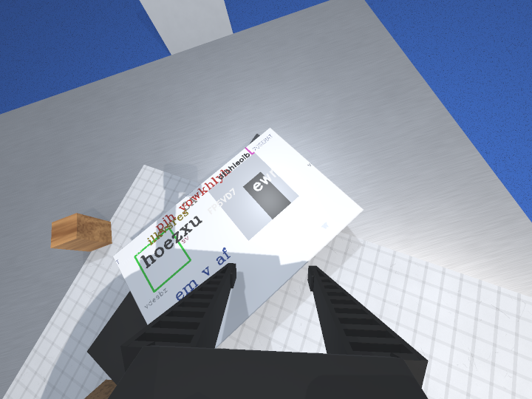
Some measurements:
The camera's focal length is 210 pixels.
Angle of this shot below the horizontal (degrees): 69°
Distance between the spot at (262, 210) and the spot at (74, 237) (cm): 22 centimeters
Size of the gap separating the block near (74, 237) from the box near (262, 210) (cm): 7 centimeters
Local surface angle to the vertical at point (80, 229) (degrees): 3°
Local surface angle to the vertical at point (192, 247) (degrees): 90°
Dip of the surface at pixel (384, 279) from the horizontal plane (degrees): 0°
